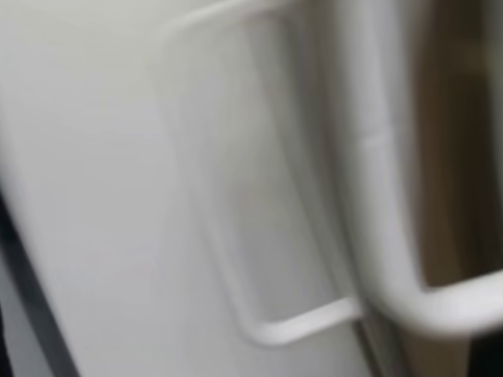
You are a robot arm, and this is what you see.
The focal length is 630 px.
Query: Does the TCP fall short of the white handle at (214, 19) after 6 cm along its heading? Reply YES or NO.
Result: YES
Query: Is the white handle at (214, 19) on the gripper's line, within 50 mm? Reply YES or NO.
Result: YES
